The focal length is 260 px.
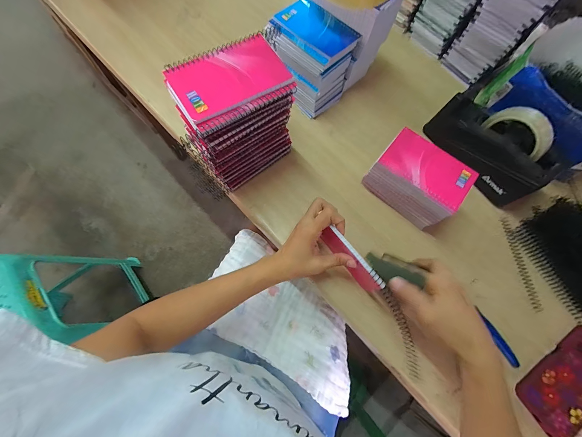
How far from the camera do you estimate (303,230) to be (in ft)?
1.18

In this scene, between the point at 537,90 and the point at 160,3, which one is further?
the point at 160,3

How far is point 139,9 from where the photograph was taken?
0.60 m

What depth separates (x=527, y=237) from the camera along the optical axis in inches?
17.84

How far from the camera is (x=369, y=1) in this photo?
15.85 inches

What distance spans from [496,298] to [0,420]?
568 millimetres

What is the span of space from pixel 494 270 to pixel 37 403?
0.56 metres

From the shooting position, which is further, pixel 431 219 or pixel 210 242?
pixel 210 242

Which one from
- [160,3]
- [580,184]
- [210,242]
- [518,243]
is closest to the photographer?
[518,243]

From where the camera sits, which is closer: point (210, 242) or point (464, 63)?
point (464, 63)

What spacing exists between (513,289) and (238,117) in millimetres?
494

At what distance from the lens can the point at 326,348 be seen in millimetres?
524

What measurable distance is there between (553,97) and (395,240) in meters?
0.31

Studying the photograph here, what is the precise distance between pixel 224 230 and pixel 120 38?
78.9cm

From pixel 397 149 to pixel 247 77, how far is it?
23.6 centimetres

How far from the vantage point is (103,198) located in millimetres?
1413

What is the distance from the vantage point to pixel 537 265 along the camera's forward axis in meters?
0.44

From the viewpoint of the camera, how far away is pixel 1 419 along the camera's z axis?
0.15 metres

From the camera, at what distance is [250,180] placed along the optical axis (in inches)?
18.25

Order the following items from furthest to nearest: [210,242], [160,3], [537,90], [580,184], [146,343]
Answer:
[210,242] > [160,3] > [580,184] > [537,90] > [146,343]

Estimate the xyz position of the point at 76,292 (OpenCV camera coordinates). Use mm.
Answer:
(-1023, 354, 1239)

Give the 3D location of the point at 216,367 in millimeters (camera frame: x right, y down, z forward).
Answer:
(-76, 151, 264)

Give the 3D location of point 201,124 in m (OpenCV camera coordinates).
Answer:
(-0.098, -0.102, 0.285)
